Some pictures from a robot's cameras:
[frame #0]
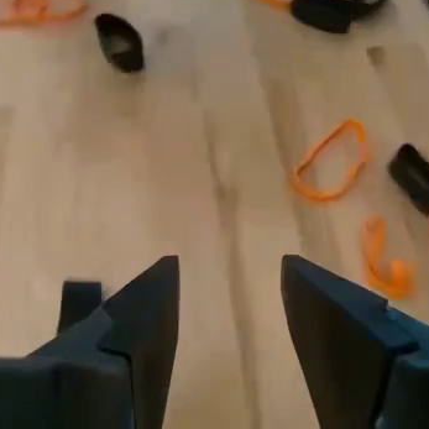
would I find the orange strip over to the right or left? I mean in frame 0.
right
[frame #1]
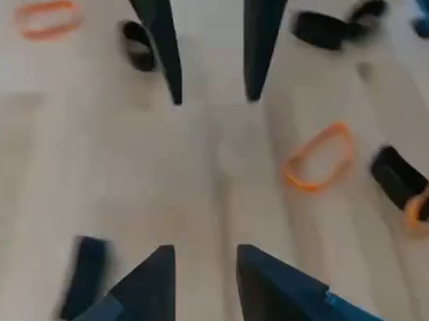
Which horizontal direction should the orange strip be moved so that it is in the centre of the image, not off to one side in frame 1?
left
